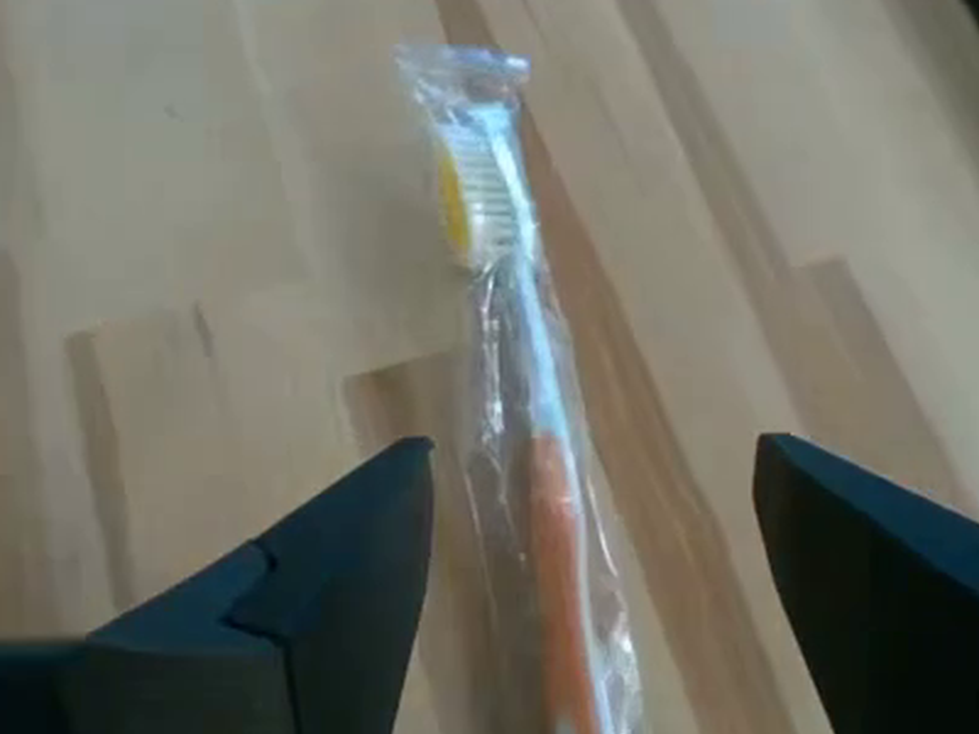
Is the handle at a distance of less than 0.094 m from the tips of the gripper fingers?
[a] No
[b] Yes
[b]
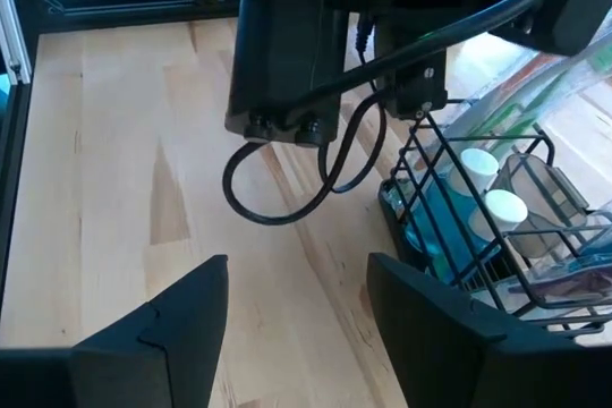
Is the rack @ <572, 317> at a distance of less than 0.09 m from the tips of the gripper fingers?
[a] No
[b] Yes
[a]
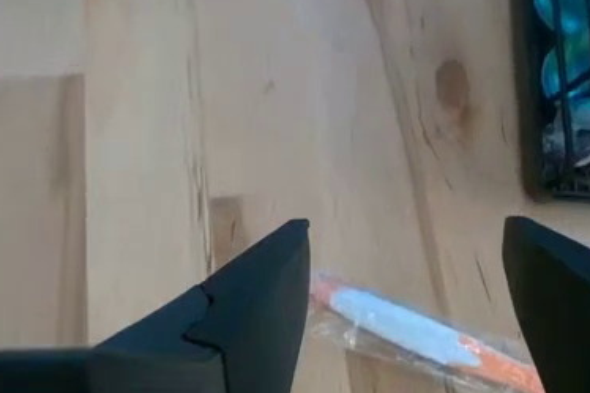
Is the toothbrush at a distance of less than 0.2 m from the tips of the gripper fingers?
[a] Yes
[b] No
[a]
